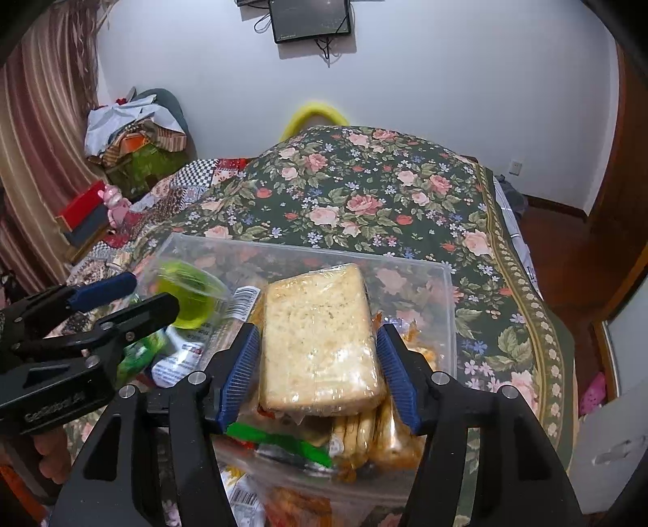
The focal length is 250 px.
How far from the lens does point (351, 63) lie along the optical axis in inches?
37.81

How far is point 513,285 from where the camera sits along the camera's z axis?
24.7cm

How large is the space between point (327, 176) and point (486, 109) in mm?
1245

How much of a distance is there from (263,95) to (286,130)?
26.1 cm

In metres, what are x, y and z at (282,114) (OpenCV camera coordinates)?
(-0.197, -0.893, 1.249)

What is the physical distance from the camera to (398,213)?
1.328ft

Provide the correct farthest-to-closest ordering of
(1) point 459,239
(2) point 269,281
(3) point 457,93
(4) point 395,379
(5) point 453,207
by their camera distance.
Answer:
(3) point 457,93 > (5) point 453,207 > (1) point 459,239 > (2) point 269,281 > (4) point 395,379

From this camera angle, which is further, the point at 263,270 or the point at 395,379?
the point at 263,270

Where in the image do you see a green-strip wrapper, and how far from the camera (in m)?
[280,440], 0.121 m

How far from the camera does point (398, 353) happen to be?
0.091 m

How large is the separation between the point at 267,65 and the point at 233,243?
54.58 inches

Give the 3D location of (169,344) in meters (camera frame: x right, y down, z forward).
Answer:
(-0.105, 0.054, 0.153)

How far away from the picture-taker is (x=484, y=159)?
1.171 meters

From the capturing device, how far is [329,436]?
12.0 centimetres

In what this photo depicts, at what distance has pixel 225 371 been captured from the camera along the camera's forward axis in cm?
8.0

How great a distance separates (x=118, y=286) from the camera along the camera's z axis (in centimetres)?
14.1

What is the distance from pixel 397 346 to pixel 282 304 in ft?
0.209

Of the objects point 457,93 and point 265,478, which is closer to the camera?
point 265,478
